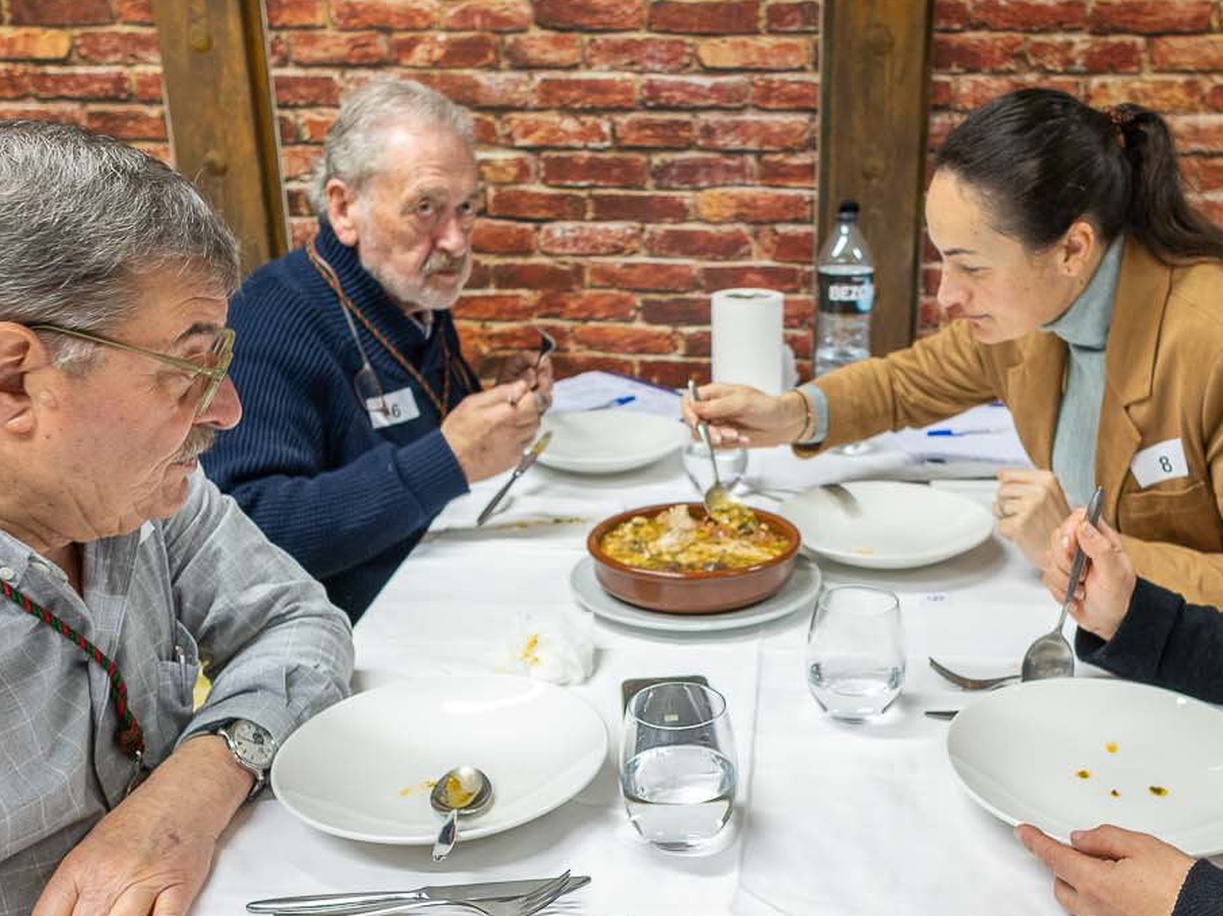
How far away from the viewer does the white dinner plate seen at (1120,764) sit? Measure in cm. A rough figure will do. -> Close to 115 cm.
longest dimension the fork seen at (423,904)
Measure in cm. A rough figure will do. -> Maybe 19 cm.
